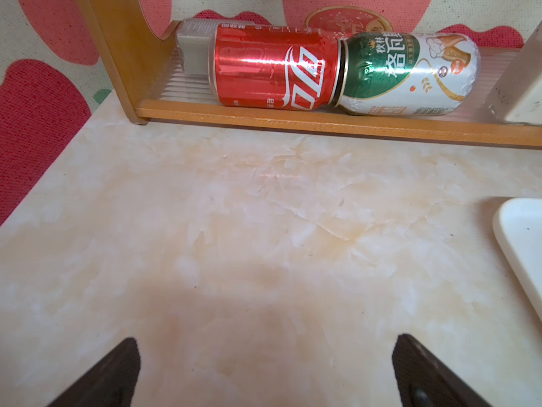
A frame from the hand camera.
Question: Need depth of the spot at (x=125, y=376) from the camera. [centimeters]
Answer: 8.4 centimeters

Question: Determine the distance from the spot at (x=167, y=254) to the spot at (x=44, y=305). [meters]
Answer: 0.078 meters

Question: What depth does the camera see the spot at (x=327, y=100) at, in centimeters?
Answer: 23.2 centimeters

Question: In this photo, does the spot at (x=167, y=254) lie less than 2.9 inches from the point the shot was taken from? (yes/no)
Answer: no

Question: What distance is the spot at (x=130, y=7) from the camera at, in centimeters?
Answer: 22.9 centimeters

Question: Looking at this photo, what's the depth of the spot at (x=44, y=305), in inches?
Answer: 6.1 inches

